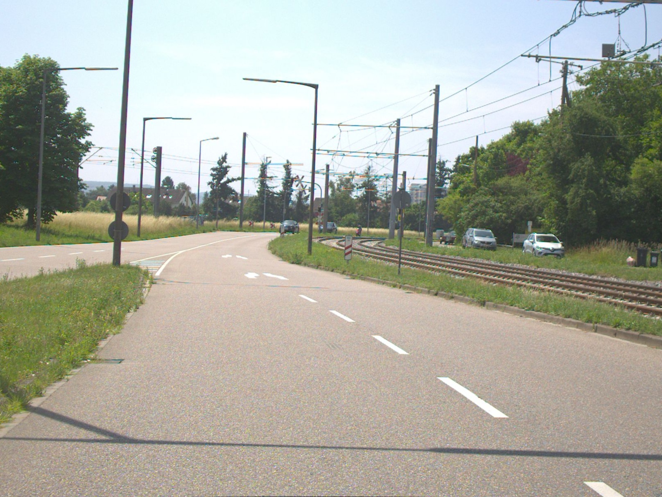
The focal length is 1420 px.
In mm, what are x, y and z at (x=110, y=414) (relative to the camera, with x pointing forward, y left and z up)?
(11290, 1760, -1314)

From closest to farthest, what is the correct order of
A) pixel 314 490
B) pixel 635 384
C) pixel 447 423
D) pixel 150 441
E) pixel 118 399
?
pixel 314 490
pixel 150 441
pixel 447 423
pixel 118 399
pixel 635 384

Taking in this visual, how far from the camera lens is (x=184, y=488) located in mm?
8182

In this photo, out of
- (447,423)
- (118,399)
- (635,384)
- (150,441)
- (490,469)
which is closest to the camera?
(490,469)

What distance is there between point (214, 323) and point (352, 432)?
11.3 meters

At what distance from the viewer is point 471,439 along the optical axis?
33.5ft

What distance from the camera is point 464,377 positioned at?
1478cm

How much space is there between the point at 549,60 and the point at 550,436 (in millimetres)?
26269

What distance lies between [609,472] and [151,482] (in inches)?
113

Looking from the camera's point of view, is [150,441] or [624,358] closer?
[150,441]

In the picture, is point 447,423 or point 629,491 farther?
point 447,423

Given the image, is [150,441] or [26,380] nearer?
[150,441]

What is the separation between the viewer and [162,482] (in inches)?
327

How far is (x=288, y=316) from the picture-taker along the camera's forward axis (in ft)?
78.7

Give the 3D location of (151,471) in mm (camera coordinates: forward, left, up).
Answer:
(8657, 1097, -1351)

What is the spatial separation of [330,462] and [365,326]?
494 inches

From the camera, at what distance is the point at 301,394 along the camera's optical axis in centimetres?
1294

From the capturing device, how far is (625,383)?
1442cm

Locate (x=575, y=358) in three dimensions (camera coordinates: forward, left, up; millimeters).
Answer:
(17398, -2992, -1327)

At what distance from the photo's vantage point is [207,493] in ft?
26.3

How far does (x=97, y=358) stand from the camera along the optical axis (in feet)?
52.4

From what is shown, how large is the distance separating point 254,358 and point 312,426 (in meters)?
5.65

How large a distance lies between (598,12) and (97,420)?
27147 mm
